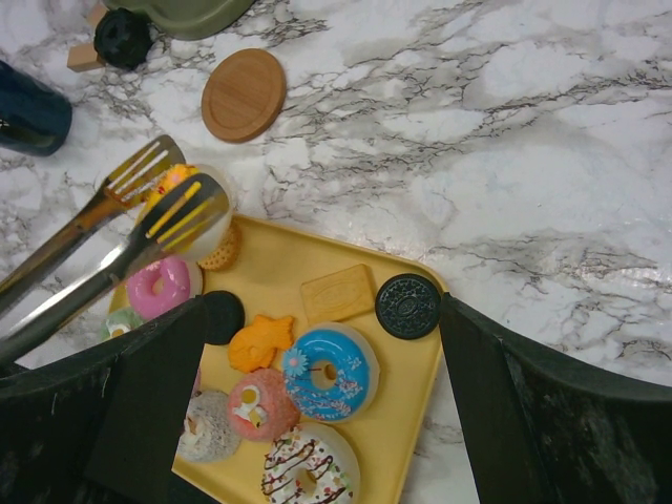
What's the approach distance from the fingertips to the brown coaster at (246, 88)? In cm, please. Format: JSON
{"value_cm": 28}
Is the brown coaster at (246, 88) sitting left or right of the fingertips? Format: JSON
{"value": "left"}
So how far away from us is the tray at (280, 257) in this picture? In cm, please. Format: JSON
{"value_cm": 34}
